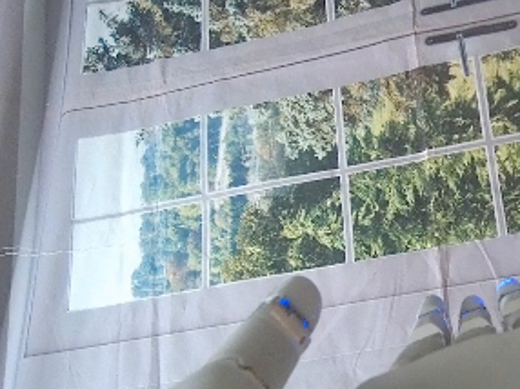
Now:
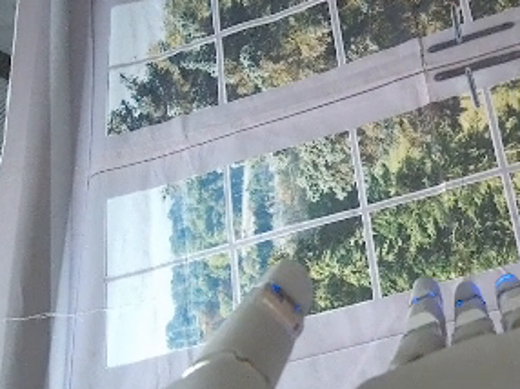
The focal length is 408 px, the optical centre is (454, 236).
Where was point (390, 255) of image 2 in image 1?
[366, 219]
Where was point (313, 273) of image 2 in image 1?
[287, 231]
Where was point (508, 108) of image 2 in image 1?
[497, 79]
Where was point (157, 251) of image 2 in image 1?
[127, 197]
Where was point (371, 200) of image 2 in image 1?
[351, 162]
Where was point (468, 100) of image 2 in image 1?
[457, 68]
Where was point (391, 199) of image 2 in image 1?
[372, 162]
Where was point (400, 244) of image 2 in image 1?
[377, 209]
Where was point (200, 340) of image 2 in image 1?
[166, 291]
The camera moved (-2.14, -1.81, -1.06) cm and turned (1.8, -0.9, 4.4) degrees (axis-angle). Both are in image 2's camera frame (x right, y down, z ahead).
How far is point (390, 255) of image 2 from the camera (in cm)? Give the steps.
In image 1: (366, 219)
Lens distortion: small
Without the rotation = (366, 219) rotated by (-1.8, 0.9, -4.4) degrees = (372, 238)
Disparity in x = 372 − 390 = -18 px
Pixels from centre = 372 − 454 = -82 px
Depth = (focal length × move right − pixels from centre × move ahead) ÷ disparity = (408 × (-2.14) − (-82) × (-1.06)) ÷ (-18) = (-873.12 − 86.92) ÷ (-18) = -960.04 ÷ (-18) = 53.3 cm
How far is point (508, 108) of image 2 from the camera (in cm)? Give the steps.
In image 1: (497, 79)
Lens distortion: small, but non-square pixels can throw off triangulation
Estimated depth ≈ 55.3 cm
